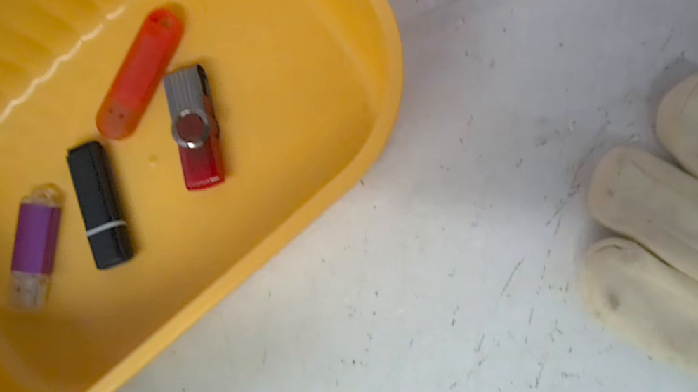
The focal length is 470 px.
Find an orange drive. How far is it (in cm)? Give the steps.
Position in the image: (140, 74)
Edges: (108, 138), (174, 5)
Apparent size = √((174 − 108)² + (138 − 5)²) = 148 px
True size ≈ 6.8 cm
Depth = focal length × true size / apparent size = 470 × 6.8 / 148 = 21.6 cm
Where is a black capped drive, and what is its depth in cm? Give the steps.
Position in the image: (100, 204)
Edges: (83, 143), (117, 265)
Apparent size = √((117 − 83)² + (265 − 143)²) = 127 px
True size ≈ 5.7 cm
Depth = focal length × true size / apparent size = 470 × 5.7 / 127 = 21.1 cm
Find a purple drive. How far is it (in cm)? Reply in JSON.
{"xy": [35, 244], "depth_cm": 22.4}
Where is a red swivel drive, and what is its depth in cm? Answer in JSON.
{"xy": [195, 128], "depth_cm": 21.9}
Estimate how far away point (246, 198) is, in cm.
22.7
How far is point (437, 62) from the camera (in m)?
0.231
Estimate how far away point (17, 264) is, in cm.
22.3
